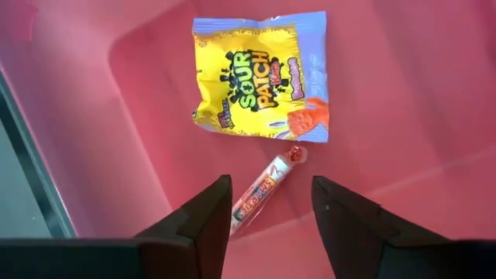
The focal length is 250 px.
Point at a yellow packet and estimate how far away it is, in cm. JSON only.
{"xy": [260, 77], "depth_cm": 15.1}
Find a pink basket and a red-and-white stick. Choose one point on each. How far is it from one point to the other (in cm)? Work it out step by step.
Pink basket: at (403, 101), depth ≈ 15.3 cm
Red-and-white stick: at (260, 194), depth ≈ 16.7 cm
Difference across the image ≈ 10.6 cm
Depth difference = 16.7 - 15.3 = 1.4 cm
Straight-line distance = √(difference across the image² + depth difference²) = √(10.6² + 1.4²) = 10.7 cm
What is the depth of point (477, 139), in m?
0.15
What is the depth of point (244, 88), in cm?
15.4
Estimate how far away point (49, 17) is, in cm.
18.9
